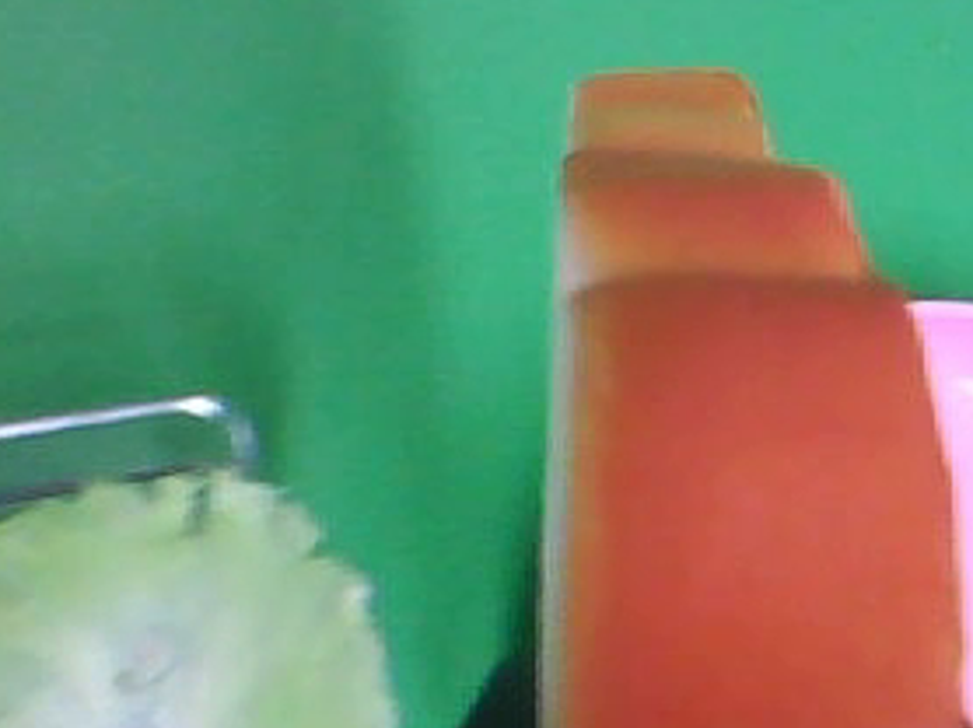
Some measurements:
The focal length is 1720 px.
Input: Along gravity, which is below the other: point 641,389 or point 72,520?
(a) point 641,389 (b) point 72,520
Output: (b) point 72,520
